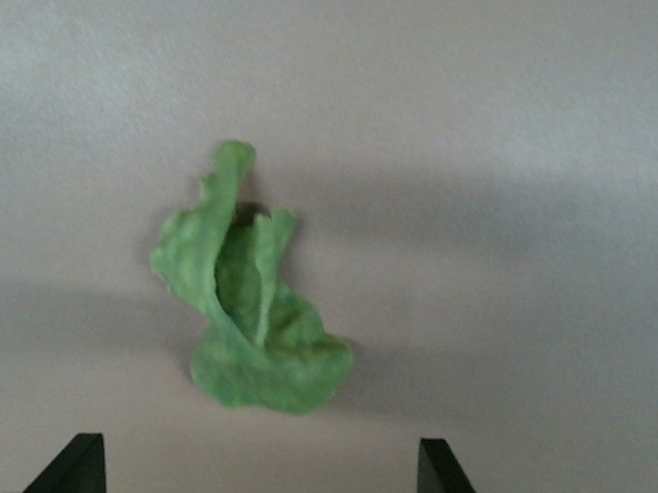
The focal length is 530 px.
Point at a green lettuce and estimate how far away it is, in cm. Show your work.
Position in the image: (265, 353)
Edge pixels: (200, 196), (292, 412)
Span in the image = √((292 − 200)² + (412 − 196)²) = 235 px
Physical span ≈ 10.6 cm
Depth = focal length × physical span / span in the image = 530 × 10.6 / 235 = 23.9 cm
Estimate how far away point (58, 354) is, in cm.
25.7
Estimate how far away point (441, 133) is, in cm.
23.9
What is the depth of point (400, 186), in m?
0.244
